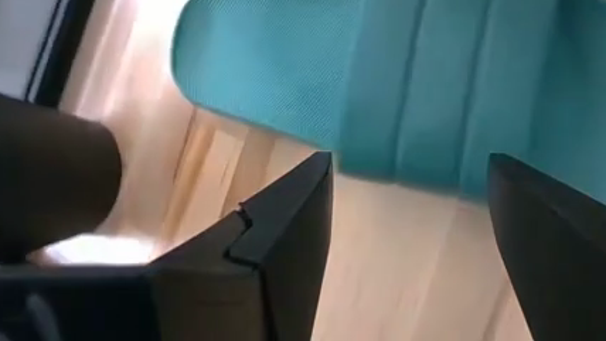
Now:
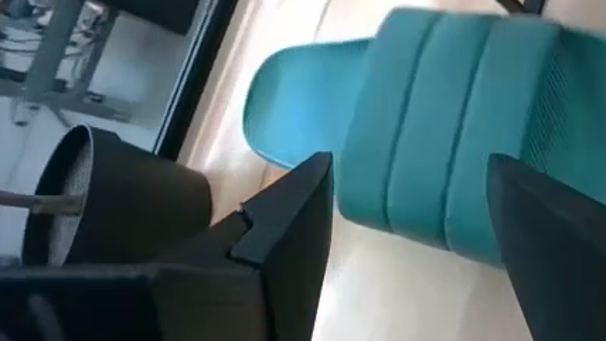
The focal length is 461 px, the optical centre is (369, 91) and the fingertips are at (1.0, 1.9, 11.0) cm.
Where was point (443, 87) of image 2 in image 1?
[450, 42]
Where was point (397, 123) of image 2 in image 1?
[403, 81]
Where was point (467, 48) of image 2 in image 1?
[474, 3]
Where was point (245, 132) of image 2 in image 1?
[175, 78]
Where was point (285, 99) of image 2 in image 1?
[221, 42]
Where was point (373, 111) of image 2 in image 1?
[373, 65]
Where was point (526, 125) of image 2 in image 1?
[536, 82]
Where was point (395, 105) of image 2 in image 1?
[399, 61]
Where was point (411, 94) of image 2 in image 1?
[416, 49]
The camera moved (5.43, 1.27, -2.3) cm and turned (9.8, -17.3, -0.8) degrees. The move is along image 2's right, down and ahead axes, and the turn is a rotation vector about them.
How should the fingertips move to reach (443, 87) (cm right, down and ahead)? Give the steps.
Match in image 1: (450, 42)
Lens distortion: small
Without the rotation = (450, 42) rotated by (-9.8, 17.3, 0.8) degrees = (607, 123)
Parallax in x = 607 - 443 = 164 px
Pixels from centre = 607 - 369 = 238 px
Depth = (focal length * move right - pixels from centre * move ahead) / parallax = (461 * 5.43 - 238 * (-2.3)) / 164 = (2503.23 - (-547.4)) / 164 = 3050.63 / 164 = 18.6 cm
Right of the camera = (x - centre x) * depth / focal length = (443 - 369) * 18.6 / 461 = 3.0 cm
Down from the camera = (y - centre y) * depth / focal length = (87 - 91) * 18.6 / 461 = -0.2 cm
From the fingertips = (right, down, depth) - fingertips = (3.0, -0.2, 18.6) - (1.0, 1.9, 11.0) = (2.0, -2.1, 7.6) cm
Between the fingers? no
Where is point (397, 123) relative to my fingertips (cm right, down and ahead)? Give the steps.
Match in image 1: (403, 81)
Lens distortion: small
Without the rotation = (403, 81) rotated by (-9.8, 17.3, 0.8) degrees = (552, 165)
Parallax in x = 552 - 397 = 155 px
Pixels from centre = 552 - 369 = 183 px
Depth = (focal length * move right - pixels from centre * move ahead) / parallax = (461 * 5.43 - 183 * (-2.3)) / 155 = (2503.23 - (-420.9)) / 155 = 2924.13 / 155 = 18.9 cm
Right of the camera = (x - centre x) * depth / focal length = (397 - 369) * 18.9 / 461 = 1.1 cm
Down from the camera = (y - centre y) * depth / focal length = (123 - 91) * 18.9 / 461 = 1.3 cm
From the fingertips = (right, down, depth) - fingertips = (1.1, 1.3, 18.9) - (1.0, 1.9, 11.0) = (0.1, -0.6, 7.9) cm
Between the fingers? no
